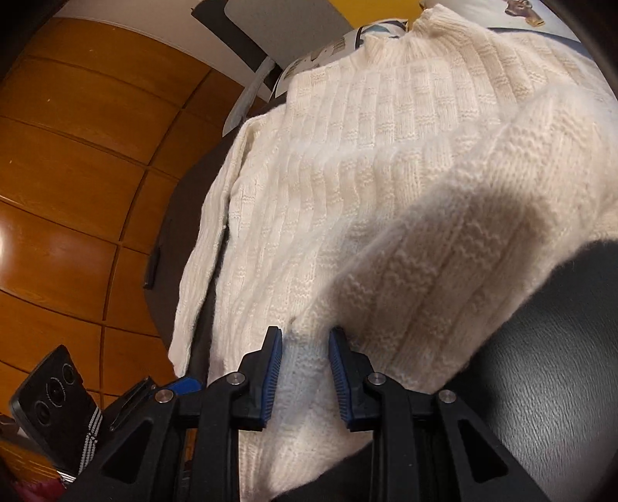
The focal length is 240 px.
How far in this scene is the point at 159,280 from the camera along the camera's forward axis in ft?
2.251

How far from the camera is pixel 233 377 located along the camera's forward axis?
7.8 centimetres

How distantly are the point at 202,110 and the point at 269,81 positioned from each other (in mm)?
541

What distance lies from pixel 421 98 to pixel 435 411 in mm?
211

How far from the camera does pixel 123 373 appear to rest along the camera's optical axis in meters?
0.795

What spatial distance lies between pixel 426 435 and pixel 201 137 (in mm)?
1373

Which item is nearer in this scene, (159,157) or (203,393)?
(203,393)

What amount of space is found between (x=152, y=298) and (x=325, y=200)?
0.797 m

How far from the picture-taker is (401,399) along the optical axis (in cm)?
6.5

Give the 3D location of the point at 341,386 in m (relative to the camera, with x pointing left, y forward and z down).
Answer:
(-0.014, 0.082, 0.045)

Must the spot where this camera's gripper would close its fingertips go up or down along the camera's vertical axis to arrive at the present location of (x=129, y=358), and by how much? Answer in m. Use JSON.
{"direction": "down", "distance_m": 0.382}

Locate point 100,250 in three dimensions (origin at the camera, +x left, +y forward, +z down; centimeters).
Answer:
(88.0, 74.7, -8.1)

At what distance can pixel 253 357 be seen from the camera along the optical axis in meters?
0.095

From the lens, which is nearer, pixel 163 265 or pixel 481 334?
pixel 481 334

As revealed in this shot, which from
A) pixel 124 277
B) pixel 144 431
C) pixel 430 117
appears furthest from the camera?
pixel 124 277

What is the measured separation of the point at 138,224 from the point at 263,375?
3.614 ft

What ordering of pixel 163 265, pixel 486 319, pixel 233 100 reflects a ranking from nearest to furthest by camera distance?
pixel 486 319 < pixel 163 265 < pixel 233 100

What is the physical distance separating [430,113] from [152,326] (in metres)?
1.181

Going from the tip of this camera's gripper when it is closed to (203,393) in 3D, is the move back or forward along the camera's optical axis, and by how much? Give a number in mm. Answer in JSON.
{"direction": "back", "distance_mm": 61}

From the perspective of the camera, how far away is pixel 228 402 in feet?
0.214

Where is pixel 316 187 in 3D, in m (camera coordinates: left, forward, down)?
(-0.011, 0.193, -0.070)

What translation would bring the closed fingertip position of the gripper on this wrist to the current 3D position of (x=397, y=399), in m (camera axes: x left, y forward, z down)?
(-0.030, -0.064, 0.006)

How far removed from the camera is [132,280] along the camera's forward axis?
2.815 feet

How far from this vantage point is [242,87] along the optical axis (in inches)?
45.88

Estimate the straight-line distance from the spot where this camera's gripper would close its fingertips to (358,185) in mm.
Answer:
110

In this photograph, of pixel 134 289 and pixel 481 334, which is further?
pixel 134 289

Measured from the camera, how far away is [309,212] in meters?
0.194
